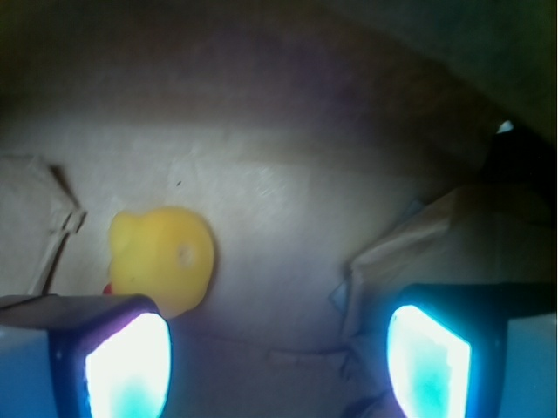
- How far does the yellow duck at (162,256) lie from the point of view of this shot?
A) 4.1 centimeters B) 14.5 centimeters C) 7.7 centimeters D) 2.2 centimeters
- C
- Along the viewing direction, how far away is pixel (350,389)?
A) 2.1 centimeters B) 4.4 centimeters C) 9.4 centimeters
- C
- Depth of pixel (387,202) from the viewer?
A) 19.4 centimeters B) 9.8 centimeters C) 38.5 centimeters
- B
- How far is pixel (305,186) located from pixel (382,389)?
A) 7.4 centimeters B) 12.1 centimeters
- A
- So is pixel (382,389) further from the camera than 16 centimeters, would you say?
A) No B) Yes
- A
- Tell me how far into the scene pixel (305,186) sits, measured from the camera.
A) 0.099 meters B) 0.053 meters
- A
